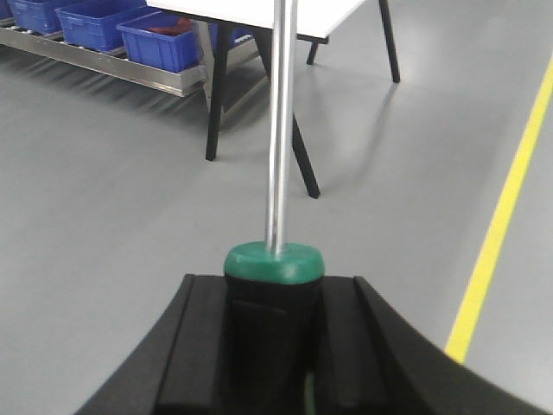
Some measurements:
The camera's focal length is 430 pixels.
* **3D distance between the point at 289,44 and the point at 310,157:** 6.0 ft
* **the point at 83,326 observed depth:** 4.5 ft
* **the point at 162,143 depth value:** 6.8 ft
